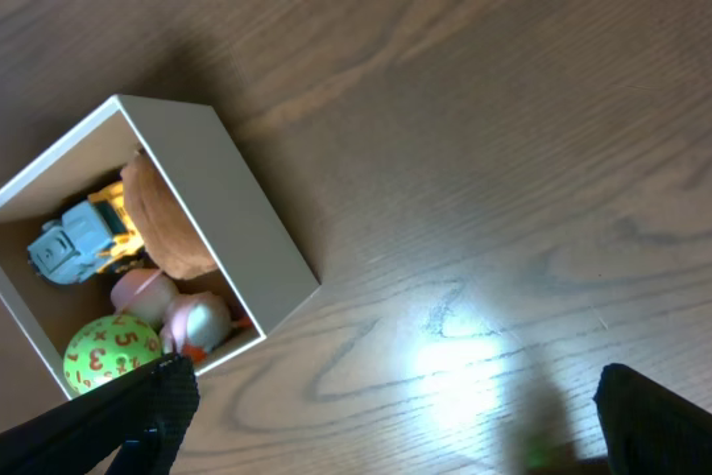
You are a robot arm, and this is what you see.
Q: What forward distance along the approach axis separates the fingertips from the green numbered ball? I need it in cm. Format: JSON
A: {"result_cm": 18.9}
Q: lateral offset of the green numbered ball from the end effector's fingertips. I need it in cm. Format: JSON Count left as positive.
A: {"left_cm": 21.6}
